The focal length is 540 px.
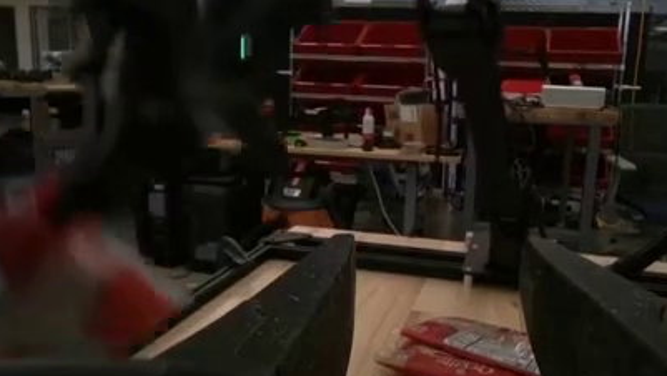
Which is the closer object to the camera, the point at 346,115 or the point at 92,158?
the point at 92,158

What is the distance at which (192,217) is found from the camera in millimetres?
3303

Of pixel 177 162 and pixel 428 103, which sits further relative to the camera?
pixel 428 103

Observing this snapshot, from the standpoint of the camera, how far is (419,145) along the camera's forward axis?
9.880 ft

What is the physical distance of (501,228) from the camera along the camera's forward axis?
0.750m

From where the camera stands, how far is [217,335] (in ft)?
0.223

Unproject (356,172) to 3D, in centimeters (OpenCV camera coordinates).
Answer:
(16.5, -10.7, 360.2)

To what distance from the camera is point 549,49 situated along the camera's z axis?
380.2 centimetres

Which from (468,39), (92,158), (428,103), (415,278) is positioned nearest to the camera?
(92,158)

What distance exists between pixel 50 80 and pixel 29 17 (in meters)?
1.892

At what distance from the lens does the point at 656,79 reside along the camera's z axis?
14.803 feet

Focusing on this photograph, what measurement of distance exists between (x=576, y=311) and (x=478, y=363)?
470 millimetres

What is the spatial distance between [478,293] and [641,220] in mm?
2896

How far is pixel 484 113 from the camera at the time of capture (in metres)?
0.628

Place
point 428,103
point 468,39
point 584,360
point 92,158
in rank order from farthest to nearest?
1. point 428,103
2. point 468,39
3. point 92,158
4. point 584,360

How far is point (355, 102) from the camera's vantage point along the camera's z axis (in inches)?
140.49

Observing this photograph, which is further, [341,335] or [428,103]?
[428,103]

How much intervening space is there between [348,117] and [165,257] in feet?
4.587

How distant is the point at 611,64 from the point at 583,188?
1.445m

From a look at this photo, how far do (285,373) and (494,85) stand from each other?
23.04 inches

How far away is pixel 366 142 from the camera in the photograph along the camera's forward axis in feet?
10.518

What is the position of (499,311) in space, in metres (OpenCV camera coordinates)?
(0.213, 0.158, 0.672)

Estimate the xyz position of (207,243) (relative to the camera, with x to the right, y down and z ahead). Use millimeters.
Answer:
(-726, 323, 3272)
